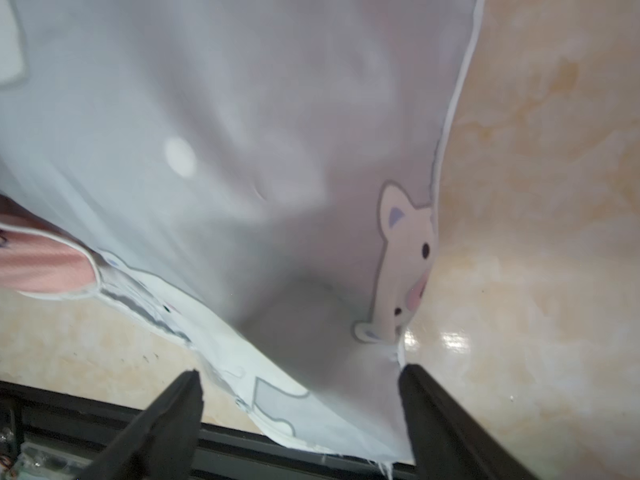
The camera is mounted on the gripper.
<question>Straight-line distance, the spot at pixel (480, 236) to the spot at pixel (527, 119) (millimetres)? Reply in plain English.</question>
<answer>Straight-line distance, the spot at pixel (480, 236) to the spot at pixel (527, 119): 78 mm.</answer>
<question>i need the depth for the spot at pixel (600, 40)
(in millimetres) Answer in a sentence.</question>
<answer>Looking through the camera, the spot at pixel (600, 40) is about 178 mm away.</answer>
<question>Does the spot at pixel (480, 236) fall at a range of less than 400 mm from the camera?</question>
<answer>Yes</answer>
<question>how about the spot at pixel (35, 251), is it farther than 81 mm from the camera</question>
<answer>Yes</answer>
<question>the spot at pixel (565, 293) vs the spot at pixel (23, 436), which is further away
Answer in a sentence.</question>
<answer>Of the spot at pixel (565, 293) and the spot at pixel (23, 436), the camera is farther from the spot at pixel (23, 436).</answer>
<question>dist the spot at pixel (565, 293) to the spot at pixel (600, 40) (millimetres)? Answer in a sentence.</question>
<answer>The distance from the spot at pixel (565, 293) to the spot at pixel (600, 40) is 151 mm.</answer>
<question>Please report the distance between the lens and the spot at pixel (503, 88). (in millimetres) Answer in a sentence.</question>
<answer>The spot at pixel (503, 88) lies at roughly 190 mm from the camera.</answer>
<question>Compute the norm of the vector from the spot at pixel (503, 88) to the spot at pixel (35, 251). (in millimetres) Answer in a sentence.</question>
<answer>The distance of the spot at pixel (503, 88) from the spot at pixel (35, 251) is about 364 mm.</answer>
